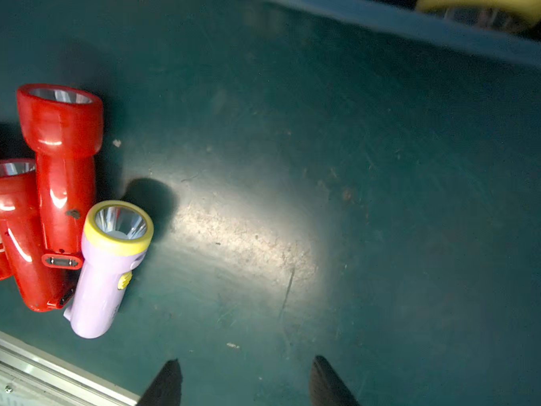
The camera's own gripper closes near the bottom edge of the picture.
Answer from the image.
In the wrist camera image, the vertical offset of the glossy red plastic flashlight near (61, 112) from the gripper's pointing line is 7.6 cm up.
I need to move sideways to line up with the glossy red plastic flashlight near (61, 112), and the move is 10.7 cm to the left.
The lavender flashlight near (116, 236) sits 13.5 cm from the gripper's fingertips.
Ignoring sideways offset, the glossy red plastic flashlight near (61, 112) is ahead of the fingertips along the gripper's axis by 10.5 cm.
